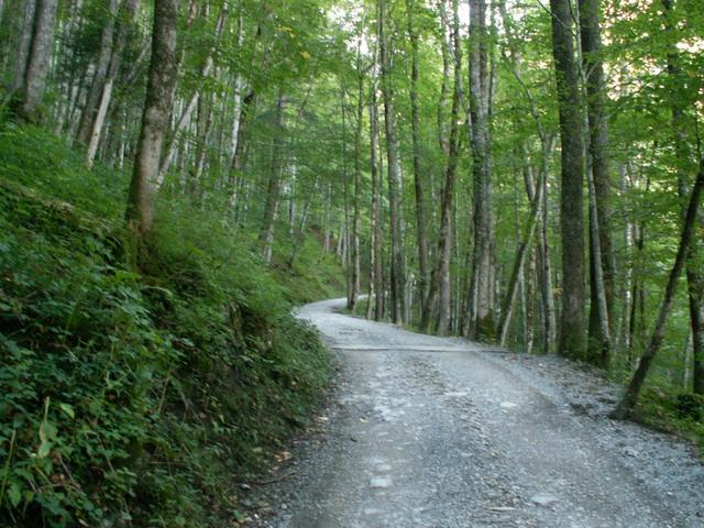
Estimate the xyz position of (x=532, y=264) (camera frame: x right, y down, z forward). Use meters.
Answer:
(8.40, 0.03, 23.42)

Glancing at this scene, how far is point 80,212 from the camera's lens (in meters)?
4.88

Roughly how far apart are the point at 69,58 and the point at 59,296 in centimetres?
1258

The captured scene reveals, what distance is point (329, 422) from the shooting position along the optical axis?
21.2 ft

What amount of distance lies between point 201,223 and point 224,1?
4.16 m

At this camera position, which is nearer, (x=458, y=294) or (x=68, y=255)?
(x=68, y=255)

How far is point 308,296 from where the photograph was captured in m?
31.1

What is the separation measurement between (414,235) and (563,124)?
19150 mm

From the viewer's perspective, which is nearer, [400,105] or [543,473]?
[543,473]

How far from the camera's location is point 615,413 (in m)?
6.63

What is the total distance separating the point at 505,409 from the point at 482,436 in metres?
1.08

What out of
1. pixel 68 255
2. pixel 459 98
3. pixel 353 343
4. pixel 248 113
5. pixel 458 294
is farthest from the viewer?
pixel 458 294

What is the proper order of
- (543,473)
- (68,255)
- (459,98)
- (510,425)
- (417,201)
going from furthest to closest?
(417,201), (459,98), (510,425), (543,473), (68,255)

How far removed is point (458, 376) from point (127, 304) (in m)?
6.15

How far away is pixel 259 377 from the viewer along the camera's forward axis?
6.18m

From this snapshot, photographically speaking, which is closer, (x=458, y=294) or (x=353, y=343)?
(x=353, y=343)

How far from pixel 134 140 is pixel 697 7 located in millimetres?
16314

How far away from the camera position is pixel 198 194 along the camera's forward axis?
8375mm

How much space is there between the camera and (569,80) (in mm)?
10898

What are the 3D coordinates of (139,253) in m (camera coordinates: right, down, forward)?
(-2.18, -0.11, 5.17)

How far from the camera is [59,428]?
2.90 metres

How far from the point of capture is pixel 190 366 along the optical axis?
5000mm

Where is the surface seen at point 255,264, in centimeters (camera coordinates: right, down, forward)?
(-151, 1, 794)
